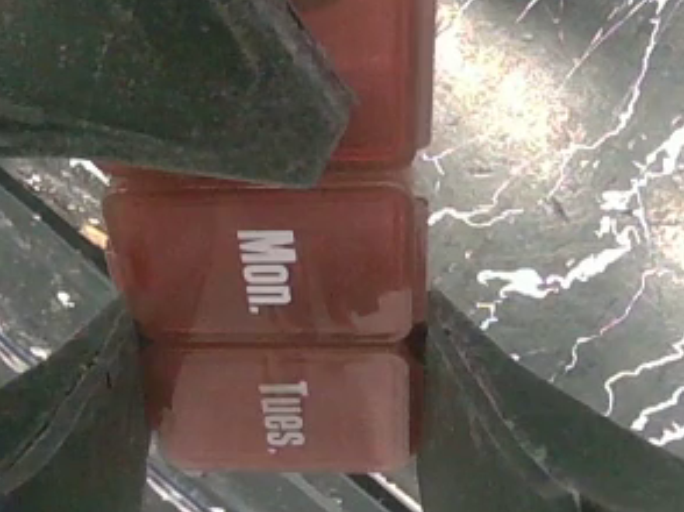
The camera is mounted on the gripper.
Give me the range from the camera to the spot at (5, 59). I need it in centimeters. I'd estimate 8.2 cm.
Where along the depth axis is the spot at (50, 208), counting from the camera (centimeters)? Depth: 36.5 cm.
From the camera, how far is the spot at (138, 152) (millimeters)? That's 92 mm.
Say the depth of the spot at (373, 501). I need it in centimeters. Somewhere near 37.7 cm.
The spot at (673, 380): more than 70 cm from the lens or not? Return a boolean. False
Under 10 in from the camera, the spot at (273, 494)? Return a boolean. False
